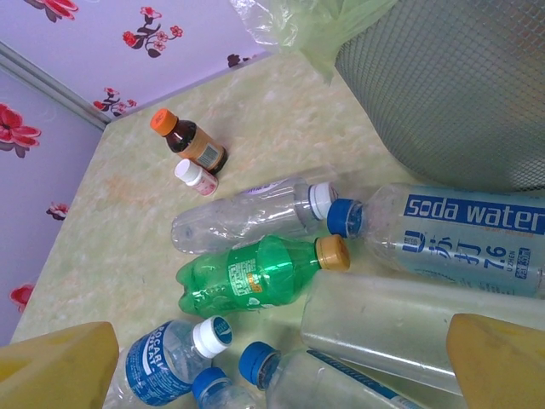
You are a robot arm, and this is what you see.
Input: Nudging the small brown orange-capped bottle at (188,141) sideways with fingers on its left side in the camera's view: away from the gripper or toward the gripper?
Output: toward the gripper
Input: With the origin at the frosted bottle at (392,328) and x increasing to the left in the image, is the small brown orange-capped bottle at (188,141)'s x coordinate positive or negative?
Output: positive
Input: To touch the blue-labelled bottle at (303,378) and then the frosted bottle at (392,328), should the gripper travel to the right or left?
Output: right
